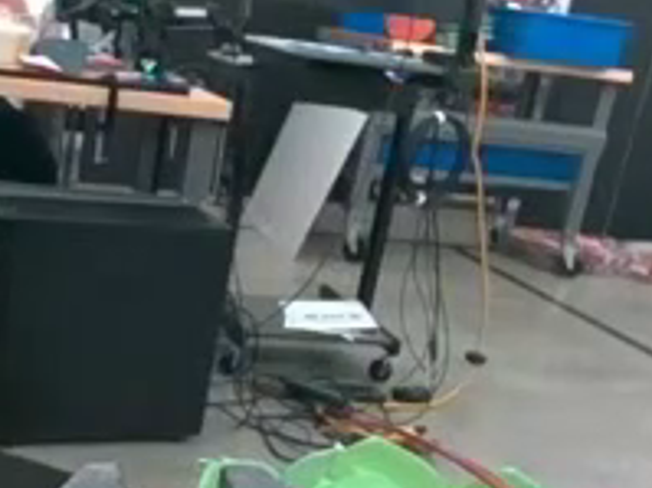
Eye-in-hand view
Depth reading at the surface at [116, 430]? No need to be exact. 8 ft
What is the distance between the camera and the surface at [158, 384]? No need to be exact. 9 ft
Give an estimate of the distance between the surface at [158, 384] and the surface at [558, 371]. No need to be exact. 6 ft
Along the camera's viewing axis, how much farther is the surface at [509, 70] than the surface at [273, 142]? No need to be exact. 4 ft
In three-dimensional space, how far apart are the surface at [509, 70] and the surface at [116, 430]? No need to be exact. 9 ft
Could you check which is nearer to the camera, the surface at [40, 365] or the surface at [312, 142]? the surface at [40, 365]
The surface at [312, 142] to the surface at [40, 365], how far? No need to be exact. 4 ft
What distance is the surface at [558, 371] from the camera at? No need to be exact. 13 ft
